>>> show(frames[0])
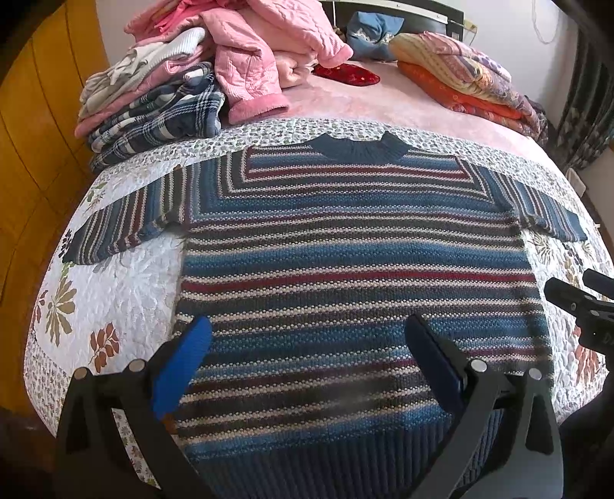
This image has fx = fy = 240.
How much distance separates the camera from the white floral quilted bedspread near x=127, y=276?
27.2 cm.
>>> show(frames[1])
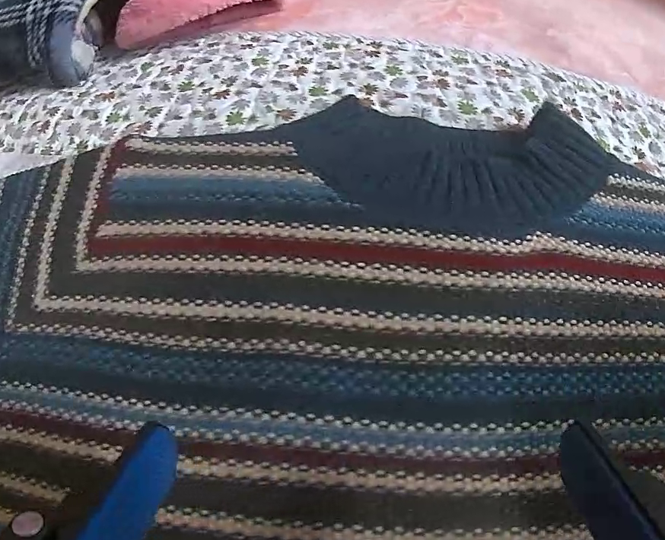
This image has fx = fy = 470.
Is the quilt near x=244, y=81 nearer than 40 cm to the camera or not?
Yes.
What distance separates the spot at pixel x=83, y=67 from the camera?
34.2 cm.
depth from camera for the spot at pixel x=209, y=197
24.9 cm.
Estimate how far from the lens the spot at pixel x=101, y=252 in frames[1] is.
23.5 cm.
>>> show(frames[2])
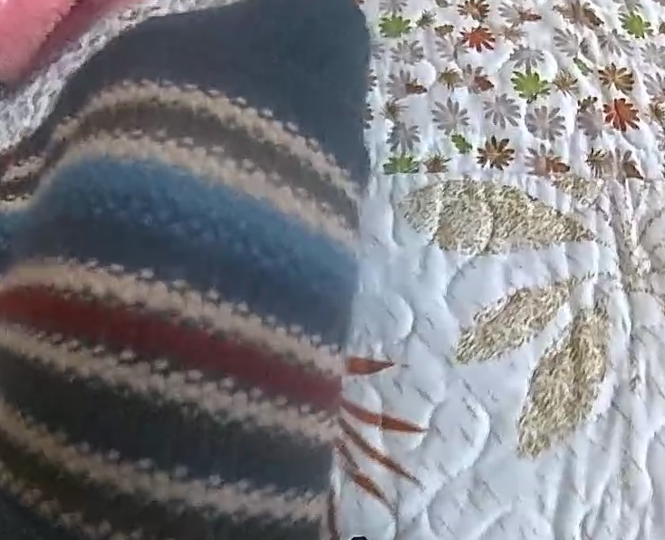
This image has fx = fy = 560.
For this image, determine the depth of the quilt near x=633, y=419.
14.0 cm.
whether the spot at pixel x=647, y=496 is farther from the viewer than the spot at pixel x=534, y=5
No.
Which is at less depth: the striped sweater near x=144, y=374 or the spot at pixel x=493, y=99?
The striped sweater near x=144, y=374.
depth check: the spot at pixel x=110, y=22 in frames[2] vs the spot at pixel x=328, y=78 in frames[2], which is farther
The spot at pixel x=110, y=22 in frames[2].
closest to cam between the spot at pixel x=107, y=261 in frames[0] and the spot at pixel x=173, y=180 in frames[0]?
The spot at pixel x=107, y=261 in frames[0].
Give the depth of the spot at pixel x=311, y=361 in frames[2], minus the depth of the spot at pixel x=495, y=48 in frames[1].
-20.9 cm.
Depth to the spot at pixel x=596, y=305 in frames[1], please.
20.1 cm.
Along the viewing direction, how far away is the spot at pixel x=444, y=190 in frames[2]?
19.2 cm.
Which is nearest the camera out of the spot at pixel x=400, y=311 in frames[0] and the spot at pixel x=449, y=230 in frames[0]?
The spot at pixel x=400, y=311 in frames[0].
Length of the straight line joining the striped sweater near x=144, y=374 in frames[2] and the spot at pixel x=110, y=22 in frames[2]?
30.4 cm.
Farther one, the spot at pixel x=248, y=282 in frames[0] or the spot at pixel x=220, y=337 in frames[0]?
The spot at pixel x=248, y=282 in frames[0].
